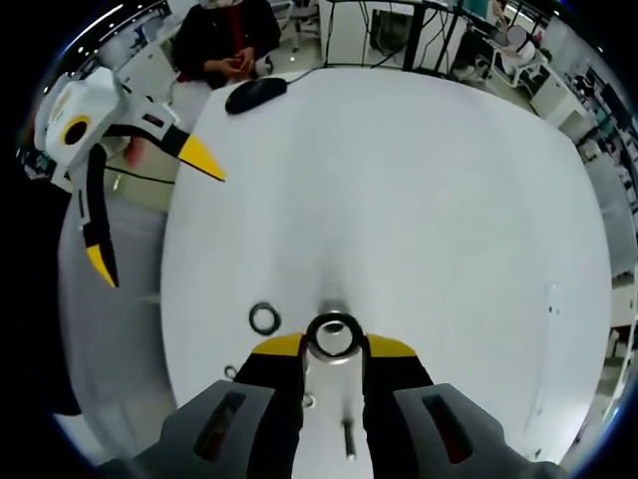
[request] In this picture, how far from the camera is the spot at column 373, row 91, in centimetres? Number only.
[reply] 27.8
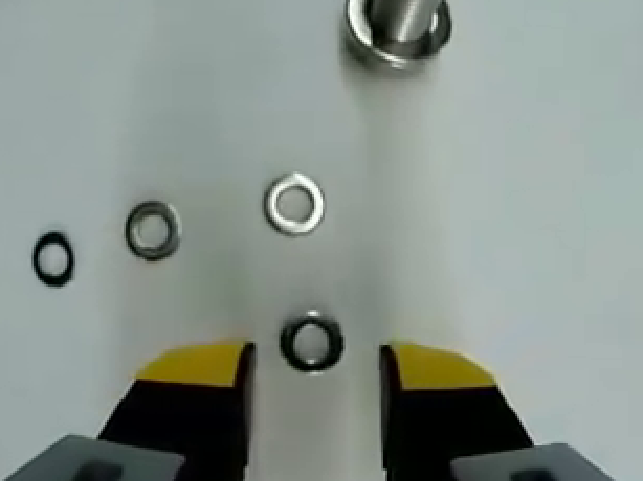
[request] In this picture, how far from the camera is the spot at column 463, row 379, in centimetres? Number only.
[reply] 9.3
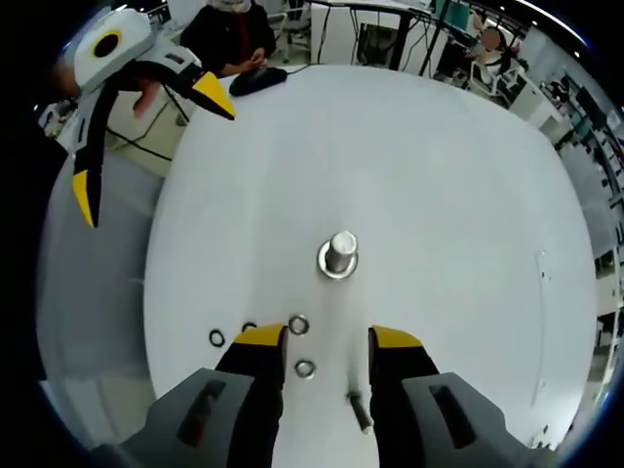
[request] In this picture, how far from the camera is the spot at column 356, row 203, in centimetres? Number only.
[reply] 21.4
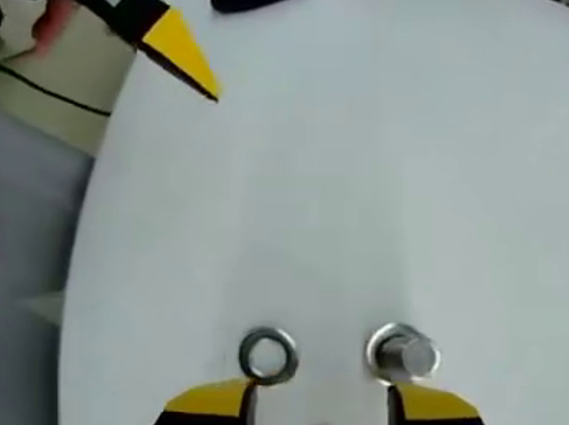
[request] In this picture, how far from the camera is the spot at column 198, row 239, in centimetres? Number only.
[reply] 22.4
